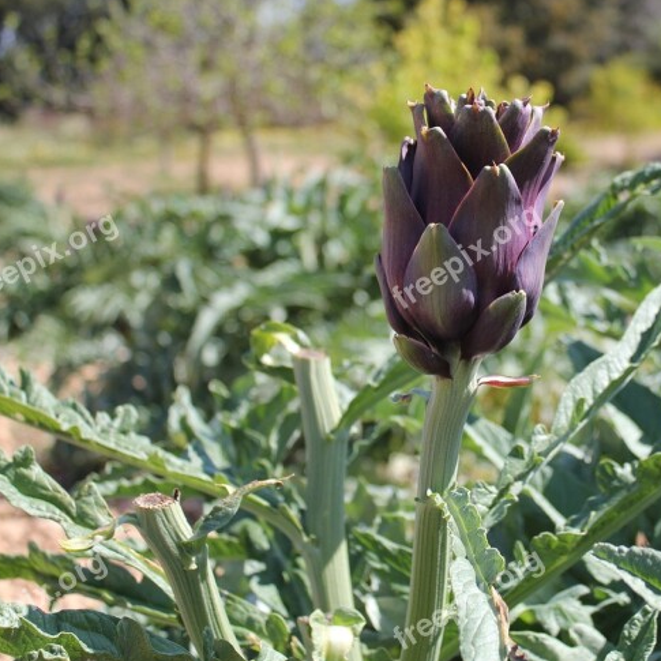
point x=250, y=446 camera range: 797 millimeters
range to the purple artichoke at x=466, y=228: 574 millimeters
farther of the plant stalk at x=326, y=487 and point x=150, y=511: The plant stalk at x=326, y=487
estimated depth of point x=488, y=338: 586 millimeters
